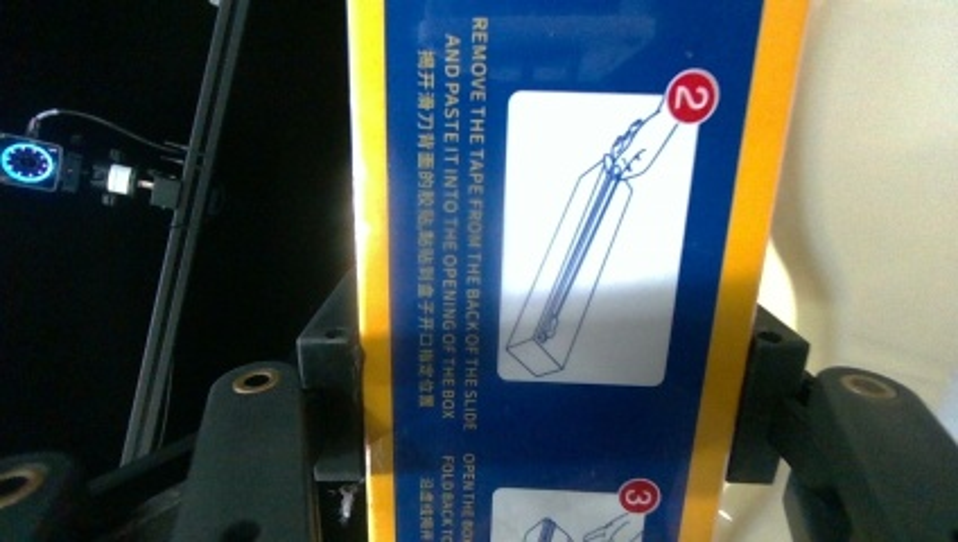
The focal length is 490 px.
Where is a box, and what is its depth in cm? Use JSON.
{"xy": [570, 123], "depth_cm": 6.6}
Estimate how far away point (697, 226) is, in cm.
6.9
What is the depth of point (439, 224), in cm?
7.0
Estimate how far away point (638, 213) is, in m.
0.068
